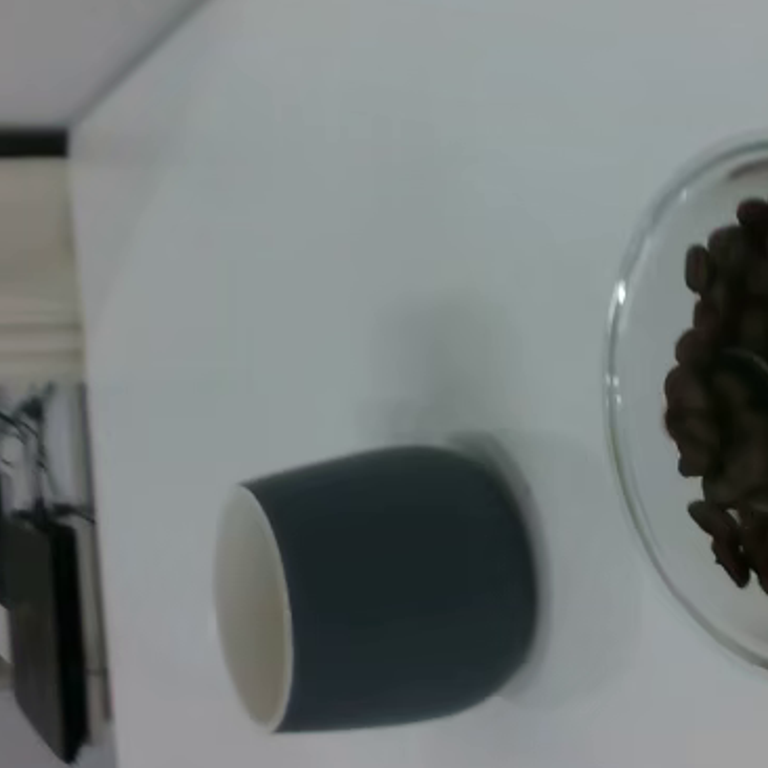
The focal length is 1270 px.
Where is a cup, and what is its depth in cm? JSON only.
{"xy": [374, 576], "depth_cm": 38.9}
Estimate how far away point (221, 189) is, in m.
0.665
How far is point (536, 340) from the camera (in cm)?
41.0
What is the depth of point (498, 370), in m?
0.433
